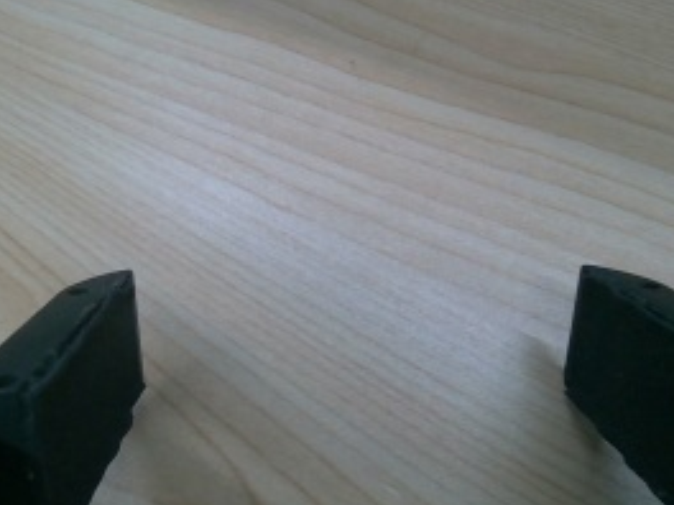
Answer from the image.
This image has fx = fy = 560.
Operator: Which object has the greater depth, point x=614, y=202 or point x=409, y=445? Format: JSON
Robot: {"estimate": "point x=614, y=202"}
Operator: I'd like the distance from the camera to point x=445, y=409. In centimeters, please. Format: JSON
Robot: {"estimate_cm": 10.3}
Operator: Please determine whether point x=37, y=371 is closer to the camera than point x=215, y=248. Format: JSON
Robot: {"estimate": true}
